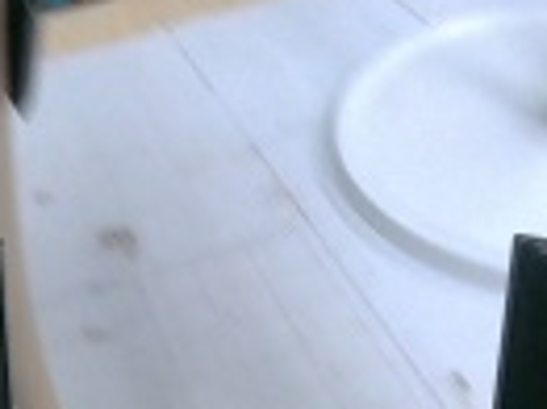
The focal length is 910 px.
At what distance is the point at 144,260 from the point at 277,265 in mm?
56

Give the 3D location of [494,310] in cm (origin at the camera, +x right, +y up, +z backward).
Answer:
(8.0, -4.0, -34.5)

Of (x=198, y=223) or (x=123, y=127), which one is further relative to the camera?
(x=123, y=127)

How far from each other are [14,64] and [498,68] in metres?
0.340

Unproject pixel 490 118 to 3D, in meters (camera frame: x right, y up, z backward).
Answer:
(0.096, 0.038, -0.426)

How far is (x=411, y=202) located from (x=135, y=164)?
0.133 metres

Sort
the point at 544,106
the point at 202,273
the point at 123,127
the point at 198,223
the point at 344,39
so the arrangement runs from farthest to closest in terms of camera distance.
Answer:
1. the point at 344,39
2. the point at 123,127
3. the point at 544,106
4. the point at 198,223
5. the point at 202,273

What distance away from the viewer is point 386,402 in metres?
0.314

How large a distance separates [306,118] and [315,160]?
35mm

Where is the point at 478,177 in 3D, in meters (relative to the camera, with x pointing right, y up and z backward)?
(0.084, 0.011, -0.394)

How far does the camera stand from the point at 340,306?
1.154ft

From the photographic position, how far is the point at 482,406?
0.311 meters

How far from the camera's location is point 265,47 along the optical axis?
0.511 metres

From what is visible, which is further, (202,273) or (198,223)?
(198,223)

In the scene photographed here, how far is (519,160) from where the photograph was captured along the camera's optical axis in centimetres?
40.1

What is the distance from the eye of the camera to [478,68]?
1.510 ft

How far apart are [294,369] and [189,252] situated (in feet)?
0.261

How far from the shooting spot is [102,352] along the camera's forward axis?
33.9cm

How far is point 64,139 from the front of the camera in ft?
1.494

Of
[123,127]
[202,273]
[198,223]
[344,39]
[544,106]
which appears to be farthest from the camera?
[344,39]

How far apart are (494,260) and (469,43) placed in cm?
16.3

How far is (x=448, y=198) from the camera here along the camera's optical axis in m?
0.384
